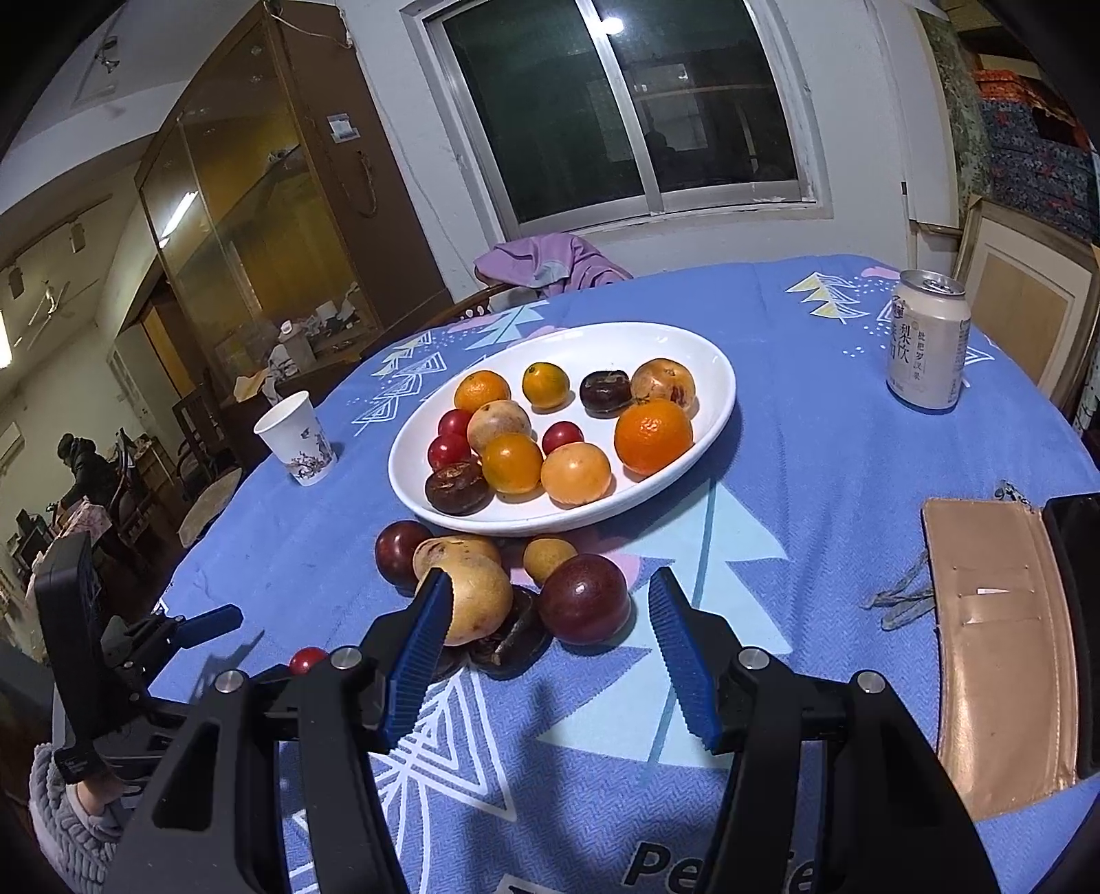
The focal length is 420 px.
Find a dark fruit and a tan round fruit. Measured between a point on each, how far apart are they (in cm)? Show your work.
Dark fruit: pixel (582, 603), depth ≈ 16.5 cm
Tan round fruit: pixel (544, 553), depth ≈ 20.2 cm
Gap across the image ≈ 2.1 cm
Depth gap = 20.2 - 16.5 = 3.7 cm
Straight-line distance = √(gap across the image² + depth gap²) = √(2.1² + 3.7²) = 4.3 cm
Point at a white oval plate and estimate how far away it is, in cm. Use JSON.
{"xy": [605, 346], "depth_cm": 37.4}
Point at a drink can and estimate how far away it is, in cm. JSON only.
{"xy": [911, 367], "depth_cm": 20.6}
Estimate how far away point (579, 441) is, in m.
0.266
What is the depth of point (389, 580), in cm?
23.0
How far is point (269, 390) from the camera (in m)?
1.260
